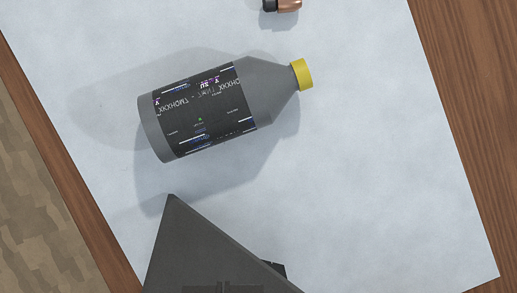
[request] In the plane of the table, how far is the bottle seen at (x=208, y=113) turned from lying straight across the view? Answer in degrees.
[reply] Approximately 20°.
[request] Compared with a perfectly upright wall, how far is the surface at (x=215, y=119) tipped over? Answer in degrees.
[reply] Approximately 79°.
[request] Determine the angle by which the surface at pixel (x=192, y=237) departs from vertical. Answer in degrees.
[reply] Approximately 40°.
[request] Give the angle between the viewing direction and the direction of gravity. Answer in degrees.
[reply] Approximately 13°.
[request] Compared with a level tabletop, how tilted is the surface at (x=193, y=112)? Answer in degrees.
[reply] Approximately 9°.
